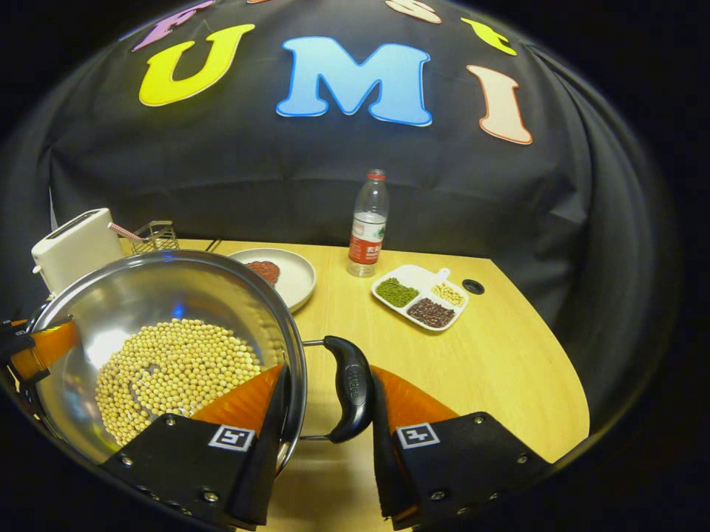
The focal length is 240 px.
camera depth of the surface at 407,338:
0.340 meters
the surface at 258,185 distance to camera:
0.480 meters
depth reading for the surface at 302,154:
0.457 meters
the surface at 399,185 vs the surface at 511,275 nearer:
the surface at 399,185
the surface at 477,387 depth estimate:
0.256 meters
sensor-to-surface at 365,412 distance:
0.097 meters
